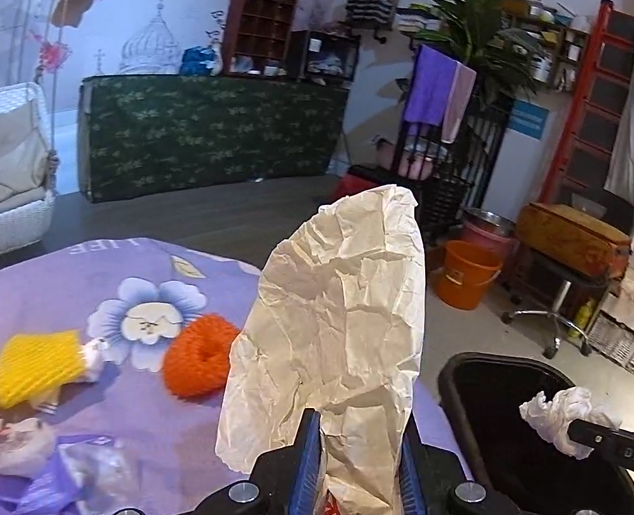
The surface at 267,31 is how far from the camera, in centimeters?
259 cm

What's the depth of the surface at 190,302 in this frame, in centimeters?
41 cm

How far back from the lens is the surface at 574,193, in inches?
64 in

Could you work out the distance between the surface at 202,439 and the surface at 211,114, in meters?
2.35 m

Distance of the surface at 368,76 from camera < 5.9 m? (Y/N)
Y

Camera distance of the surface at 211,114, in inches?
90 in

